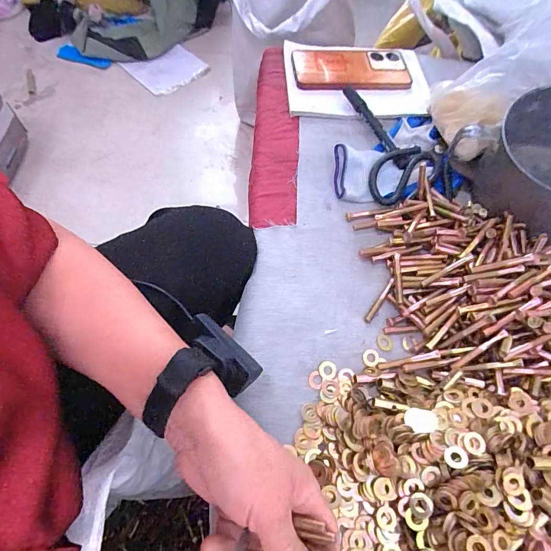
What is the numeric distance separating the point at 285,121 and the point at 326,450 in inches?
15.32

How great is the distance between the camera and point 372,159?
44.5 cm

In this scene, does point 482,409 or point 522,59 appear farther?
point 522,59

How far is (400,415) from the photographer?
0.317 m

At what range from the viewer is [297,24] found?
0.792 meters

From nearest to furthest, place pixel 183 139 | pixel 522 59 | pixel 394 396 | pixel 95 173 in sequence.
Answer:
pixel 394 396, pixel 522 59, pixel 95 173, pixel 183 139

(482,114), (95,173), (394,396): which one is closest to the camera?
(394,396)

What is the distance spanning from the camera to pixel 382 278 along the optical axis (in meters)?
0.393

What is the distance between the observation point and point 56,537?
0.241m

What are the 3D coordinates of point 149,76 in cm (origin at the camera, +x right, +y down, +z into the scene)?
(-35.0, -55.2, 102.8)

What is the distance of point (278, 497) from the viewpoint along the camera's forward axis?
228mm

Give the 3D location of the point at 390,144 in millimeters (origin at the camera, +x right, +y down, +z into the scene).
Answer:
(143, -163, 463)

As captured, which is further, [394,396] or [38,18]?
[38,18]

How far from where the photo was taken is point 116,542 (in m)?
0.532

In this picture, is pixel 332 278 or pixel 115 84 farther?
pixel 115 84

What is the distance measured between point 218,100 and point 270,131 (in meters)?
0.682

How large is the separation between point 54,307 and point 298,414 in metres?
0.213

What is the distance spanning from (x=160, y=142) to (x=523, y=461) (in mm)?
1003

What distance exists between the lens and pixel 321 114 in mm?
490

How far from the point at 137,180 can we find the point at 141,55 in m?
0.394

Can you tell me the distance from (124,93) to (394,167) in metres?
0.862

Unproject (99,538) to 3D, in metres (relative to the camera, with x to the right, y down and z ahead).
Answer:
(-0.130, 0.194, 0.274)

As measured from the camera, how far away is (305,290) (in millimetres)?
380
